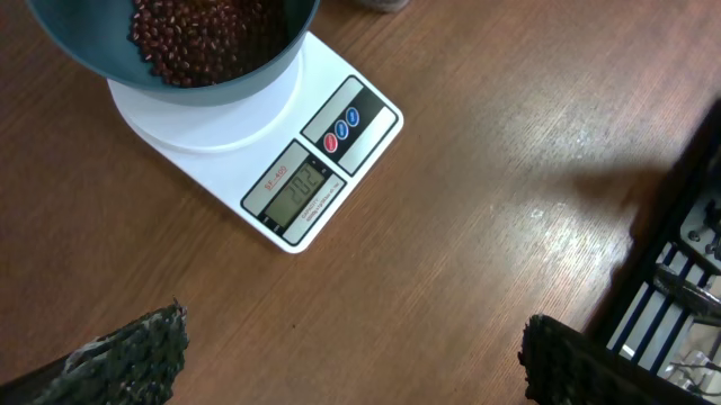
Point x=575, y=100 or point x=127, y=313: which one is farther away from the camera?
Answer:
Point x=575, y=100 is farther.
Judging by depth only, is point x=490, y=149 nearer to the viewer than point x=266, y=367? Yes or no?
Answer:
no
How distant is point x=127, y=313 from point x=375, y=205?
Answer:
Best guess: 213mm.
